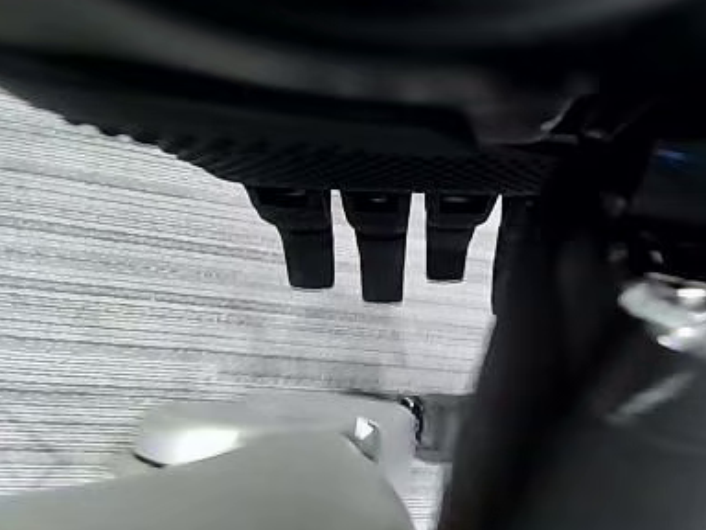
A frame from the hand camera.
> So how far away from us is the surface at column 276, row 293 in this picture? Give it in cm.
61.3 cm or so.
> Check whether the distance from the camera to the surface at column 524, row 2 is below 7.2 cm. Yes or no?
yes
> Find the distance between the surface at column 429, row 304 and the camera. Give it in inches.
It's 25.3 in away.
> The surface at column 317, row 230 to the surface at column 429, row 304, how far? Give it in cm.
Just about 50.9 cm.
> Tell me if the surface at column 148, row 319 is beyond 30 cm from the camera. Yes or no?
yes
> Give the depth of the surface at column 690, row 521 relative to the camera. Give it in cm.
About 6.0 cm.
